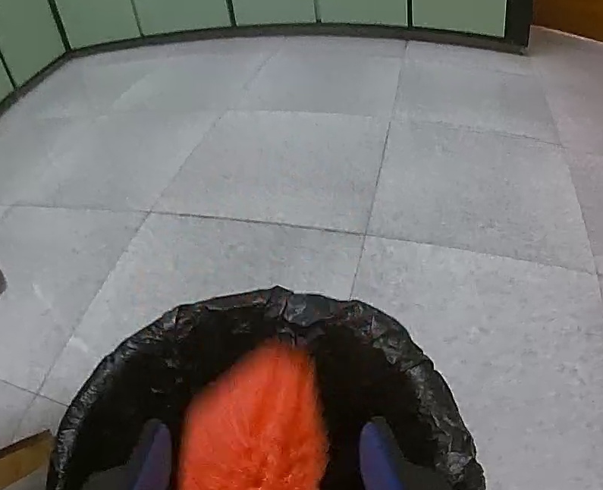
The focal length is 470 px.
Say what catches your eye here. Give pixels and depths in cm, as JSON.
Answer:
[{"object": "black bag", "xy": [417, 354], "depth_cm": 37.4}]

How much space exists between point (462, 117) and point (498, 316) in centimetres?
68.8

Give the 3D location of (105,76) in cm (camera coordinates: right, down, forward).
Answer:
(-80.5, -74.0, 176.0)

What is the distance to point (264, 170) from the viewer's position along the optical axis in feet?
3.600

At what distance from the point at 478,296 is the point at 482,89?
87.3 cm

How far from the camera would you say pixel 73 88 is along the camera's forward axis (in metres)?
1.739

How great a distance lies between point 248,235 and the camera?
0.933 m

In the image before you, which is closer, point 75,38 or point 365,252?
point 365,252

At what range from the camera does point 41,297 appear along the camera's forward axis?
863mm

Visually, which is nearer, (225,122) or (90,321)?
(90,321)

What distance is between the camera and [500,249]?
2.808ft

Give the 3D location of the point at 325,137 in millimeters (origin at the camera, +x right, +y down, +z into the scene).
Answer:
(63, -278, 1183)

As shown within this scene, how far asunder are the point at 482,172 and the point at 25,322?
3.480 feet

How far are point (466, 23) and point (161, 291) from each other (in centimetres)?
149.7

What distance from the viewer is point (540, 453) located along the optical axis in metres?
0.562

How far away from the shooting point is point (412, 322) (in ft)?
2.460

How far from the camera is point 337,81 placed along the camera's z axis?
142.8 cm

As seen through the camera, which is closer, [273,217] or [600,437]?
[600,437]
